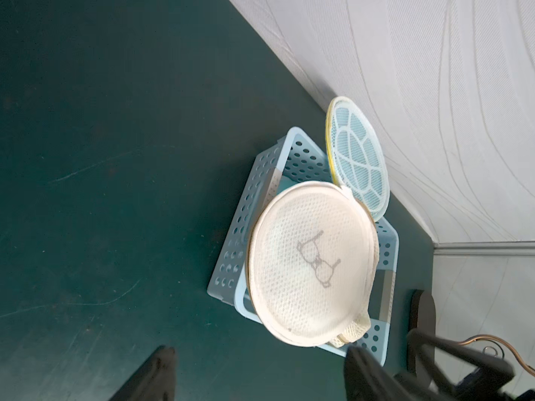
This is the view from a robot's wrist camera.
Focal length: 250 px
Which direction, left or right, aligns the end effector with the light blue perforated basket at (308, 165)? right
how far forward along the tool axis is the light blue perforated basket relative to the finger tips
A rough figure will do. 0.28 metres
